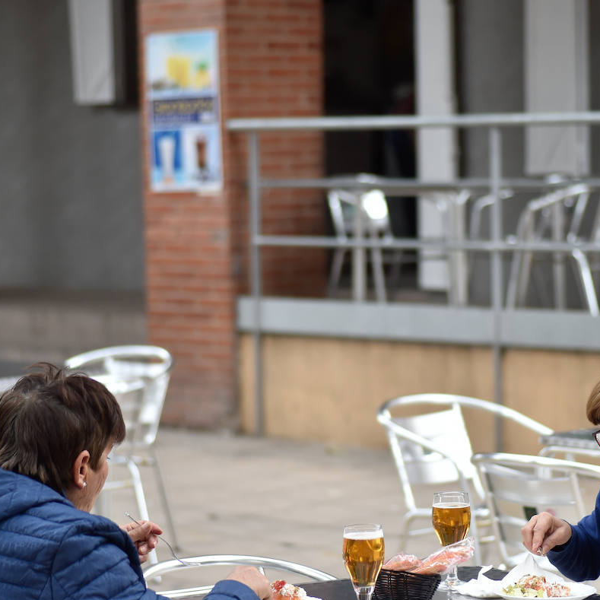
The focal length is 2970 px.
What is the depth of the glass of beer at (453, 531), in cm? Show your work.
Edges: (444, 491), (452, 588)
Real size: about 16.7 cm
Size in pixels = sqrt((452 - 444)^2 + (588 - 491)^2) = 97 px
Distance from the camera = focal length * real size / size in pixels = 2970 * 16.7 / 97 = 511.3 cm
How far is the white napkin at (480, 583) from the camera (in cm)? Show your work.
Edges: (455, 588), (501, 588)
Real size: about 7.9 cm
Size in pixels = 501 - 455 = 46 px
Distance from the camera = focal length * real size / size in pixels = 2970 * 7.9 / 46 = 510.1 cm
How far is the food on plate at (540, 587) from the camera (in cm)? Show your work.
Edges: (502, 587), (570, 591)
Real size: about 11.4 cm
Size in pixels = sqrt((570 - 502)^2 + (591 - 587)^2) = 68 px
Distance from the camera = focal length * real size / size in pixels = 2970 * 11.4 / 68 = 497.9 cm
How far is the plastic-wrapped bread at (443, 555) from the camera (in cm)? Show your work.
Edges: (412, 572), (471, 538)
Real size: about 11.5 cm
Size in pixels = sqrt((471 - 412)^2 + (572 - 538)^2) = 68 px
Distance from the camera = focal length * real size / size in pixels = 2970 * 11.5 / 68 = 502.3 cm
